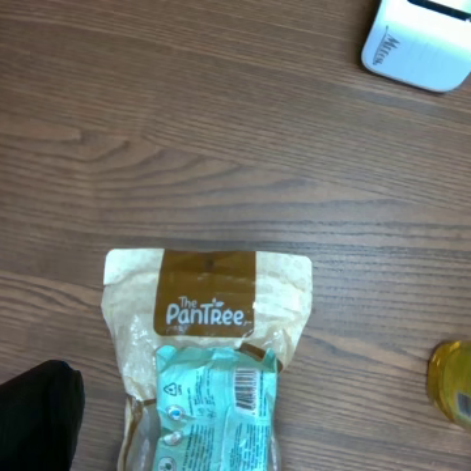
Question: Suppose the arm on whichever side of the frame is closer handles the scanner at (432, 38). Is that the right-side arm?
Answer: yes

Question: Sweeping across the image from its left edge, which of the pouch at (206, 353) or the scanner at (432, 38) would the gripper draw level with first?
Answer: the pouch

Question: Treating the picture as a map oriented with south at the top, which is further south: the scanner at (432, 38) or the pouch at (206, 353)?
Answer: the scanner

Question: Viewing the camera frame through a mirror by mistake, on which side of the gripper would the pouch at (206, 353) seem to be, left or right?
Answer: right

